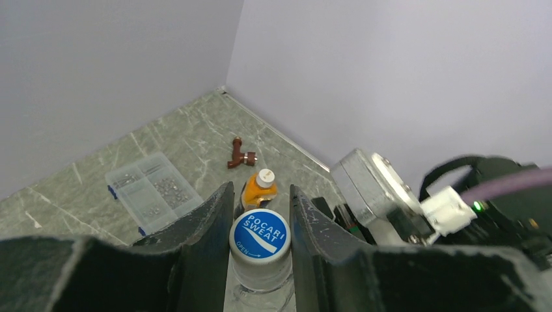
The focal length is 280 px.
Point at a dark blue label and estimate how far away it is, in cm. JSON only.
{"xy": [259, 233], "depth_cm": 13.1}
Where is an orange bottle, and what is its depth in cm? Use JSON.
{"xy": [259, 191], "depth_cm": 51.2}
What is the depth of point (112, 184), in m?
0.586
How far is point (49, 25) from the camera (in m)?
0.436
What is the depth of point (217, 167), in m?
0.750
